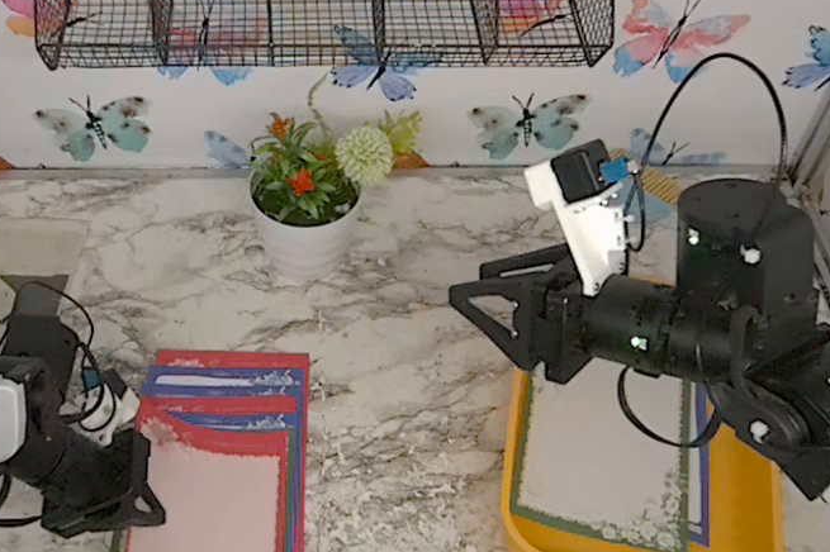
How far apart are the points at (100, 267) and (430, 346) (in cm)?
40.1
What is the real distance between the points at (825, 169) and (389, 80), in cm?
57.6
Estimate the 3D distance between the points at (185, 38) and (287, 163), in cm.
22.8
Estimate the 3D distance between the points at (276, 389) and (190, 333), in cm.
12.2
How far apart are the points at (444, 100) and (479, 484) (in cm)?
48.8
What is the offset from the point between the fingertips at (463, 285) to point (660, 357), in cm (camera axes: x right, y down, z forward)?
10.8, 4.3, -9.4
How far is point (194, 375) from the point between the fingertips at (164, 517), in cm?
19.0
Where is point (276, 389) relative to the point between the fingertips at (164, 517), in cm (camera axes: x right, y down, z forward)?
10.1, -10.1, 14.2
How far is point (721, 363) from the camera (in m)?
0.561
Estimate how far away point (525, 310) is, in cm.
61.6
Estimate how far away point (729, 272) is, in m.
0.530
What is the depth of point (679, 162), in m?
1.270
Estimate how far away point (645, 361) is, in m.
0.596
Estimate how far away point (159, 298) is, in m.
1.112
